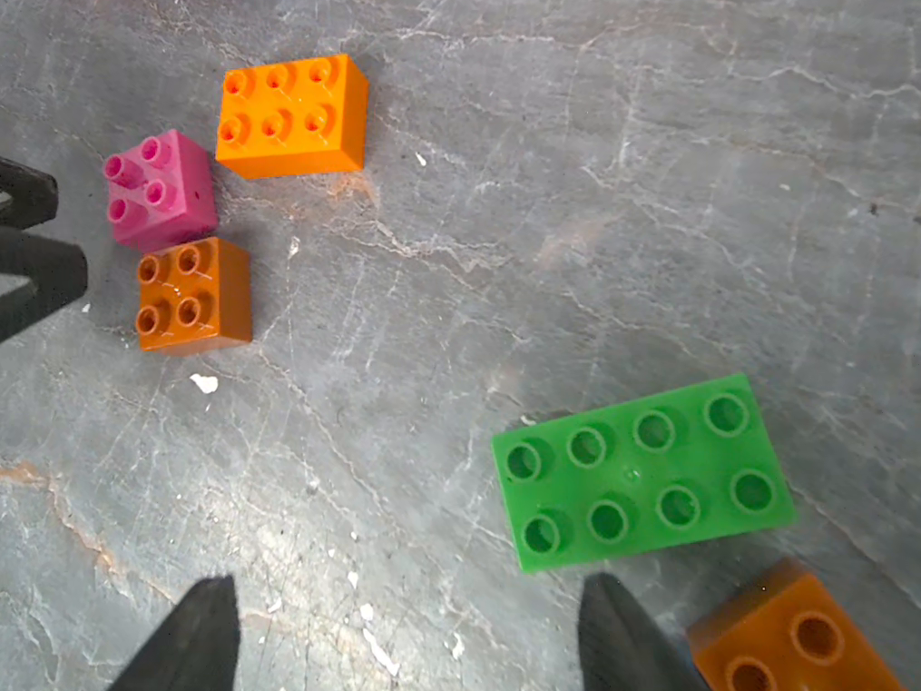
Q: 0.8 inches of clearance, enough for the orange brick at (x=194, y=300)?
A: No.
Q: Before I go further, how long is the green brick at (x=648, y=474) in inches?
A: About 2.5 inches.
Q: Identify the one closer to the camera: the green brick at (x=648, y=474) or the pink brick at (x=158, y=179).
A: The green brick.
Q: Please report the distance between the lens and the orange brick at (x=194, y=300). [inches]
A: About 7.7 inches.
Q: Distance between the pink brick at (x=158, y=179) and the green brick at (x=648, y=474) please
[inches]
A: About 6.8 inches.
